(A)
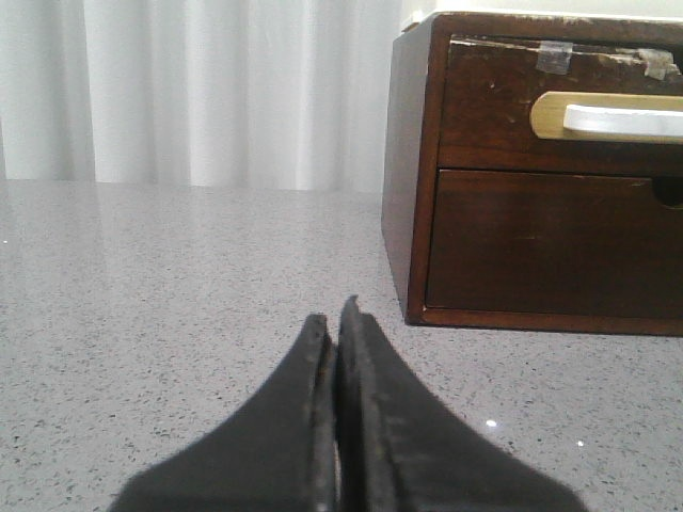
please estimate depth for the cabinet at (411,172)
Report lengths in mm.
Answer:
374
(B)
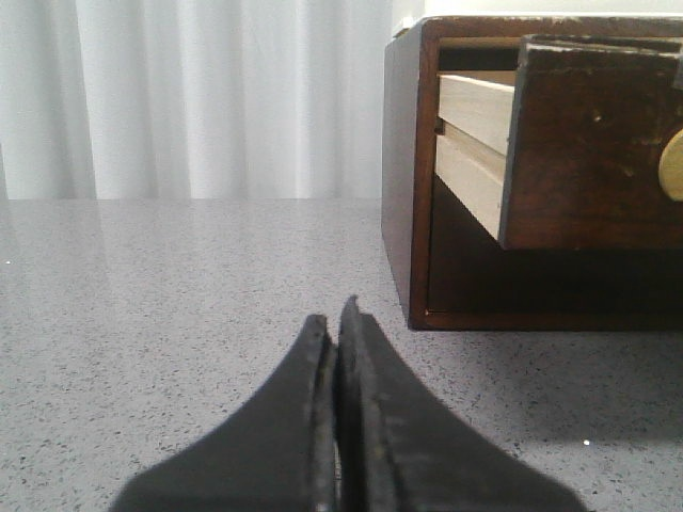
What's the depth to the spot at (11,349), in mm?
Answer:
356
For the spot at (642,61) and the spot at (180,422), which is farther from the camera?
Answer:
spot at (180,422)
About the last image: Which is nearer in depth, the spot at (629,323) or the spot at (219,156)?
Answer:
spot at (629,323)
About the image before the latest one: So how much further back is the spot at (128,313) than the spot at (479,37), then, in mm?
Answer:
64
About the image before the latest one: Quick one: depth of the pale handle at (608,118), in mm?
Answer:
301
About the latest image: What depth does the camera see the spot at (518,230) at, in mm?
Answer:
203
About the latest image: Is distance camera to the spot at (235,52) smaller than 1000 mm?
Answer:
yes
